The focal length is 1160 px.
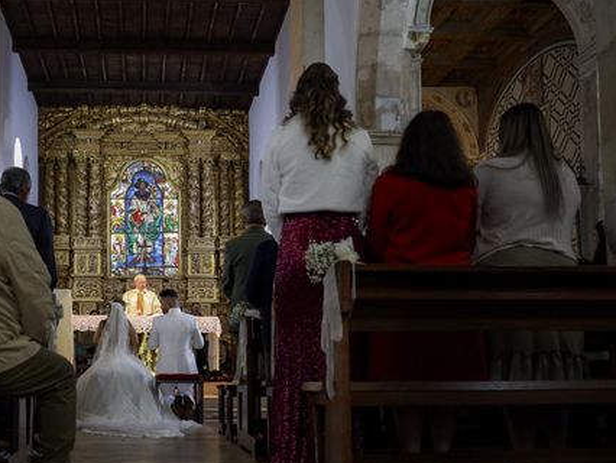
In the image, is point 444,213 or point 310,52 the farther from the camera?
point 310,52

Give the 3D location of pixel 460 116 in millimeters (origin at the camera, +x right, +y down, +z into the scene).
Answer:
(2845, -2146, 21791)

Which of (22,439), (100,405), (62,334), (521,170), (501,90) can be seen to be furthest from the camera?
(501,90)

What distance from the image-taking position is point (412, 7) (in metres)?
10.9

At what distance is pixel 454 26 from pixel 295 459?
14.6 m

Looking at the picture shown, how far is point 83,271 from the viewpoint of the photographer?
22.5 m

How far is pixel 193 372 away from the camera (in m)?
11.4

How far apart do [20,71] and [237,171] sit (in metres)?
5.39

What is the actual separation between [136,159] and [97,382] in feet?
45.4

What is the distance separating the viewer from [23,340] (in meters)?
4.10

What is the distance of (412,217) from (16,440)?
2727mm

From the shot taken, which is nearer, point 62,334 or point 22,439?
point 22,439

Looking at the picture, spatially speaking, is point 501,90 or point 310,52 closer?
point 310,52

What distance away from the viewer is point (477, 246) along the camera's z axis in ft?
15.6

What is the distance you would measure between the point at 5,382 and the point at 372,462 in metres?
1.32

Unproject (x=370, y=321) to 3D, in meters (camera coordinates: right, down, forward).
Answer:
(0.22, 0.31, 4.04)

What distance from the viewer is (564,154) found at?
18.3 m

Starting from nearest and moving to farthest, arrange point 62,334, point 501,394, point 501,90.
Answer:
1. point 501,394
2. point 62,334
3. point 501,90

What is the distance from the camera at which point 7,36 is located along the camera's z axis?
1711 centimetres

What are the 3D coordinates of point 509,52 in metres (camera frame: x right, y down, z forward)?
(3.44, -3.05, 19.94)

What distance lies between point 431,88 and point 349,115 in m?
17.5

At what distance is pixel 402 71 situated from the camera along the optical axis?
1096 cm

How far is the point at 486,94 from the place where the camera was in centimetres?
2145
